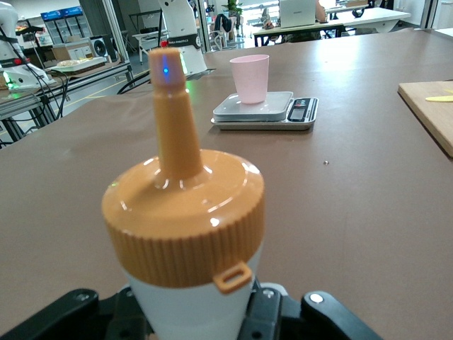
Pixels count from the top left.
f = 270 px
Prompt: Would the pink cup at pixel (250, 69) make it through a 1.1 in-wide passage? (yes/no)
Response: No.

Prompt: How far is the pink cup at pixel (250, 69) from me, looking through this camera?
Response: 20.0 in.

